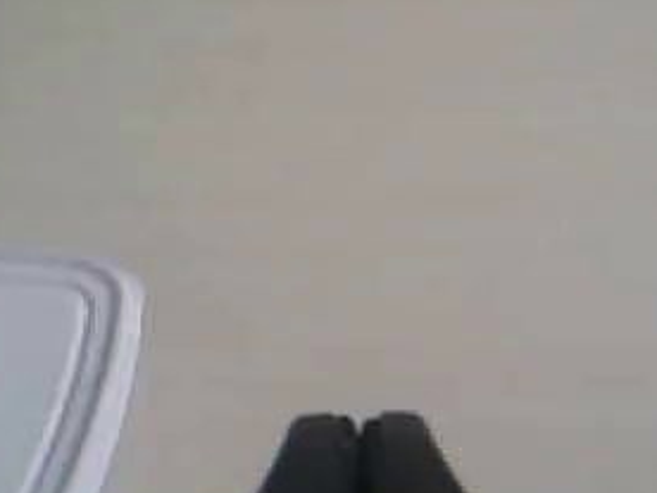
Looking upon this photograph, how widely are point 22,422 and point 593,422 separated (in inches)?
7.88

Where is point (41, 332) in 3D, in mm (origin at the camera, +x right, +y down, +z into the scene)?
(-83, 25, 344)

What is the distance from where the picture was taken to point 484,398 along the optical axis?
1.386 ft

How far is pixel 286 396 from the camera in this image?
16.59 inches

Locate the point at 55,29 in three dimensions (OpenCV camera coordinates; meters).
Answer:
(-0.153, -0.122, 0.655)

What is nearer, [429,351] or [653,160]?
[429,351]

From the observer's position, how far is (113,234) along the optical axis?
49.8 cm

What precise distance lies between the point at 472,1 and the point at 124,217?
0.963 feet

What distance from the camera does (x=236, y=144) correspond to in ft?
1.836

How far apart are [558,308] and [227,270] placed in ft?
0.439

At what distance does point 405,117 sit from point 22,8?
24.4 cm

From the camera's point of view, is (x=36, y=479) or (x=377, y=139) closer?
(x=36, y=479)

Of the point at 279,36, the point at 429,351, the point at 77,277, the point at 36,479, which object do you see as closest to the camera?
the point at 36,479

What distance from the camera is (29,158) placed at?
1.788ft

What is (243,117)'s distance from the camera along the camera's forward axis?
0.580m

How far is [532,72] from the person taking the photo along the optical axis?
0.629 m

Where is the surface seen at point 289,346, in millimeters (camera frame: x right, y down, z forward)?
(-15, 37, 442)

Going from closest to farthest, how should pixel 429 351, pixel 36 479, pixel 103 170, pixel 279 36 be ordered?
pixel 36 479, pixel 429 351, pixel 103 170, pixel 279 36

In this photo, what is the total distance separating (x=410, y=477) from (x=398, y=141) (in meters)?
0.470

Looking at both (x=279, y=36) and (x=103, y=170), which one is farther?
(x=279, y=36)

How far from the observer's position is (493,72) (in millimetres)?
628

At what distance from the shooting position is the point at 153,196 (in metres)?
0.522
